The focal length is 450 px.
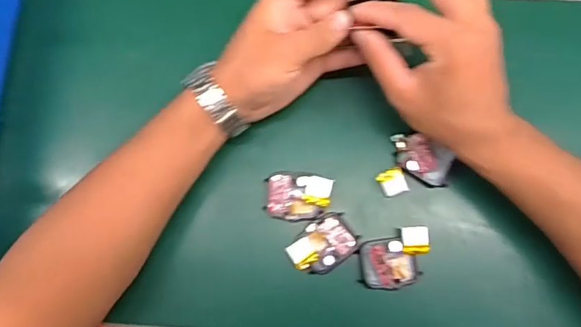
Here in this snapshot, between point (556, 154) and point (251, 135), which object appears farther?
point (251, 135)

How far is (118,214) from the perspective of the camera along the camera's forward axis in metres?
0.32

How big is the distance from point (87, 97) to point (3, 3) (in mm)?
101

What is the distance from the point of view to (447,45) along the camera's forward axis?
0.911 feet

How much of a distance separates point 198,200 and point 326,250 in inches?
4.46

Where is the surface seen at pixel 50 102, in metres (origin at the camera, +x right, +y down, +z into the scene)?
(-0.220, -0.056, 0.426)

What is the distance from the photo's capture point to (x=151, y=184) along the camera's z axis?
1.086 ft

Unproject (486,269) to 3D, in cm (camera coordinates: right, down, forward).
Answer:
(16.0, 8.6, 36.0)

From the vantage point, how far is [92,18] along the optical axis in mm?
439

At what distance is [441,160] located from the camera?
36.0 cm

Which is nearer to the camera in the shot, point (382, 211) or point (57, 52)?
point (382, 211)

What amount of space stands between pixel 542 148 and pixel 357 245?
0.15 metres

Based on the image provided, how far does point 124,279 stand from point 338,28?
24.4 cm

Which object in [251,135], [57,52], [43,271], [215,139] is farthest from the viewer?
[57,52]

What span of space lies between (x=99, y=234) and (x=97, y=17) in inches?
9.10

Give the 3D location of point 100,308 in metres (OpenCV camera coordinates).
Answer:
(-0.140, 0.108, 0.339)

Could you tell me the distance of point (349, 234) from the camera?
0.36m

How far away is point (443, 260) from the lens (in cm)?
36.7

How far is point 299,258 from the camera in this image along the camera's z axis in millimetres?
349

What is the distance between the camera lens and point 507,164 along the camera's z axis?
0.30m

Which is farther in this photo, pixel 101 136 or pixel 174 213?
pixel 101 136

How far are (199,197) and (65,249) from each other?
0.353ft

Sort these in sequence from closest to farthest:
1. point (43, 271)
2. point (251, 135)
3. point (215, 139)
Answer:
point (43, 271) < point (215, 139) < point (251, 135)
